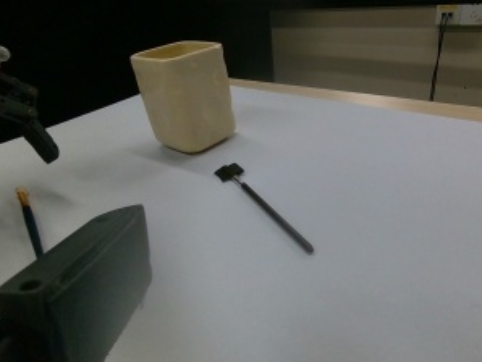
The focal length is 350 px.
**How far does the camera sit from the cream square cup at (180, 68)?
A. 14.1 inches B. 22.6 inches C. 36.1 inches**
A.

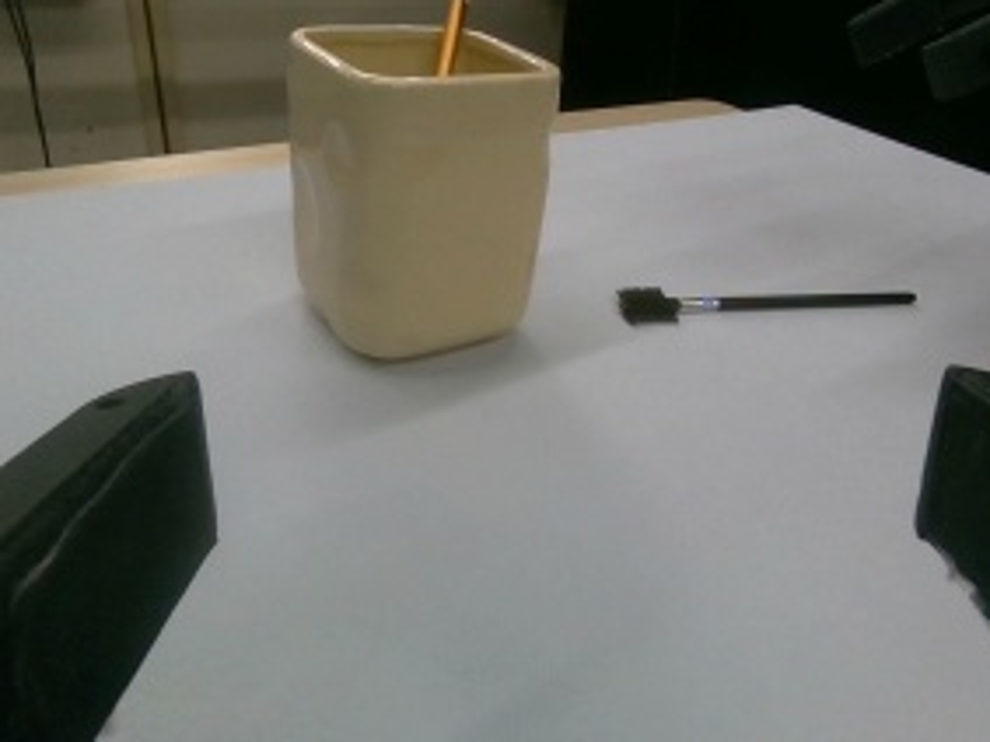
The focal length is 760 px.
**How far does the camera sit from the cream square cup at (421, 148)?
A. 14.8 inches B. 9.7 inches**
B.

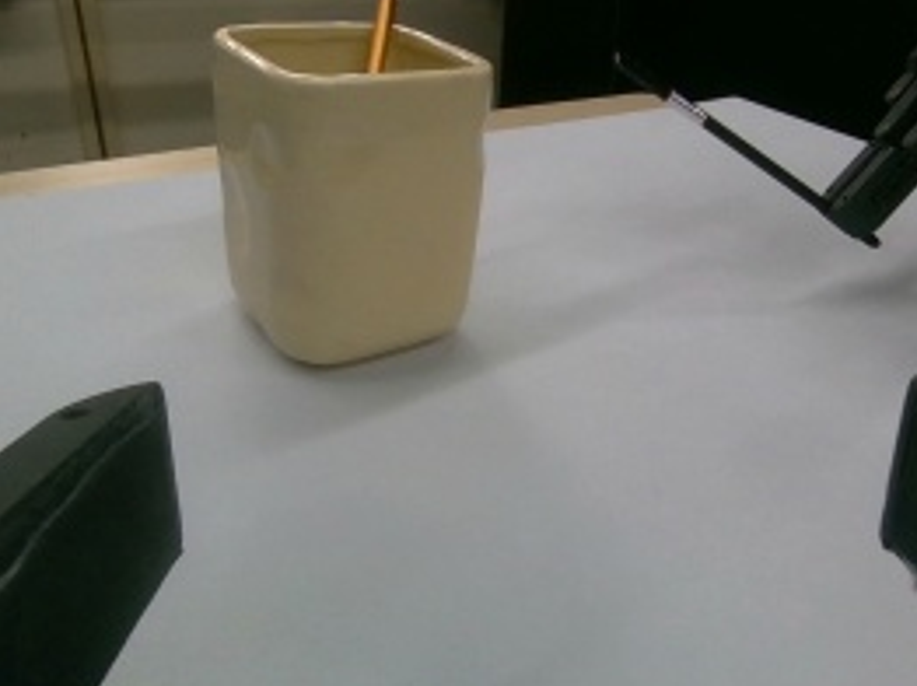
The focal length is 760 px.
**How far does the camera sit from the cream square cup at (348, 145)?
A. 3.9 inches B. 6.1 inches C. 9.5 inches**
C.

